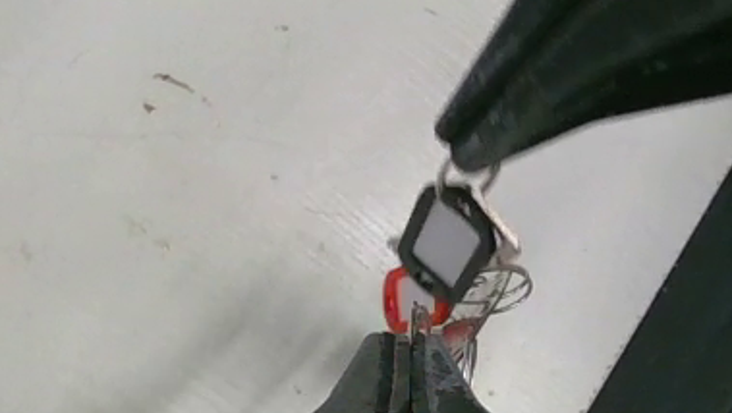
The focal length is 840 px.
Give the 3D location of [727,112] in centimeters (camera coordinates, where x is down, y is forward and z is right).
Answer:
(-4.9, 43.4, 19.1)

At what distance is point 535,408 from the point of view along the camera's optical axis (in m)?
0.366

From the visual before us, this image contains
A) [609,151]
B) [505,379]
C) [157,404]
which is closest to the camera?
[157,404]

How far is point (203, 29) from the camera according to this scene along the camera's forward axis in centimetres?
38.7

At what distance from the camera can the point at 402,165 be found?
0.388m

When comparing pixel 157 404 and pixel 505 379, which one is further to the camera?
pixel 505 379

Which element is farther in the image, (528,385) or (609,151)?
(609,151)

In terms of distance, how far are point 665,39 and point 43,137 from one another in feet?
0.952

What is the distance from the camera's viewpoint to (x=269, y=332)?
0.352 meters

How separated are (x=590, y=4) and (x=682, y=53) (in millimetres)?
27

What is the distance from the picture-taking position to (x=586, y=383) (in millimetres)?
374

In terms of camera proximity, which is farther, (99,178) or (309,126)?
(309,126)

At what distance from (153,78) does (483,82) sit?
24.6cm

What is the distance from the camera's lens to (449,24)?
0.416 metres

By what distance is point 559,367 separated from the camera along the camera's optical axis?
374 millimetres

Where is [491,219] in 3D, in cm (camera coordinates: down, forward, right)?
(0.3, 19.0, 2.9)

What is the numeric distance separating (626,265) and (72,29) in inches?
10.78

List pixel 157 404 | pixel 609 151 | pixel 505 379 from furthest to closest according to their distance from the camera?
pixel 609 151, pixel 505 379, pixel 157 404

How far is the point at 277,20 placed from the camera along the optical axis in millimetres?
397

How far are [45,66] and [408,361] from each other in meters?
0.293

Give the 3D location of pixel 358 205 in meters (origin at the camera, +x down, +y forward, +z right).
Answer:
(0.000, 0.378, -0.003)

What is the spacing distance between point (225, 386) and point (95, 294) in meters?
0.064

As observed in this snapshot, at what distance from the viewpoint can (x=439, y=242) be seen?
0.195 m
